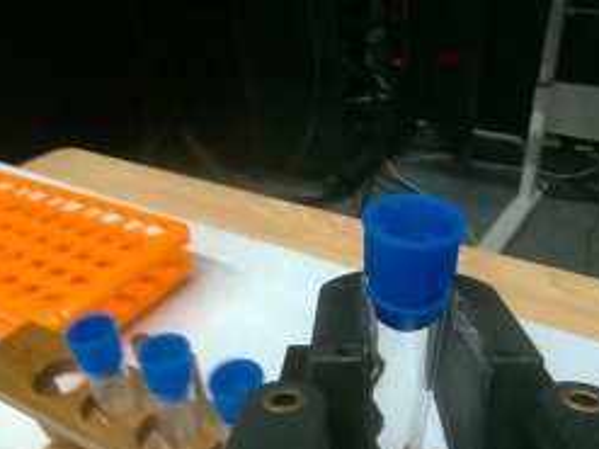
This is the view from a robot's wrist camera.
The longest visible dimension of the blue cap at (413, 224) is 0.7 inches.
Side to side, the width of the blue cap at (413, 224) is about 0.5 inches.
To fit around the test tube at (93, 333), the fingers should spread 0.5 inches.
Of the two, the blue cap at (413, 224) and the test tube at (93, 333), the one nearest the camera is the blue cap.
